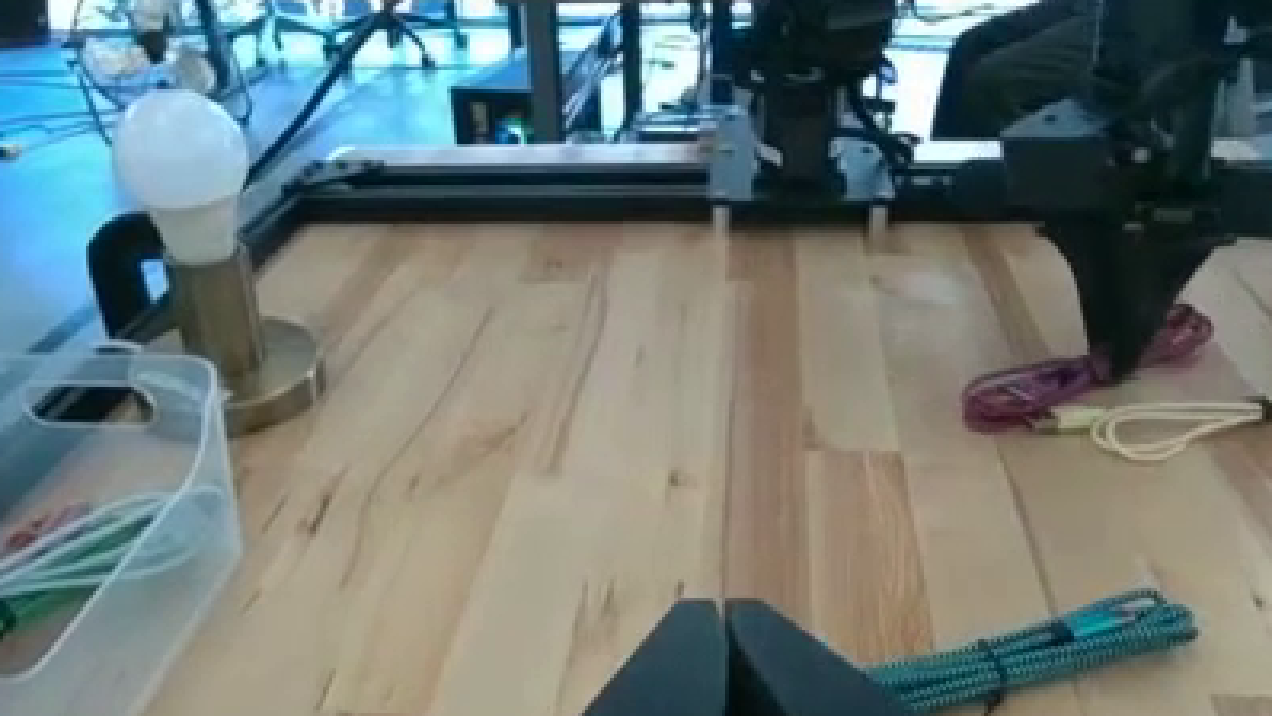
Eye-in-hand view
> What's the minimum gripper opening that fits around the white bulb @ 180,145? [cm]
Approx. 5.4 centimeters
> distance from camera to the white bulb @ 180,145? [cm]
Approx. 46.2 centimeters
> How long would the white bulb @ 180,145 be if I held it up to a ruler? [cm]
Approx. 7.8 centimeters
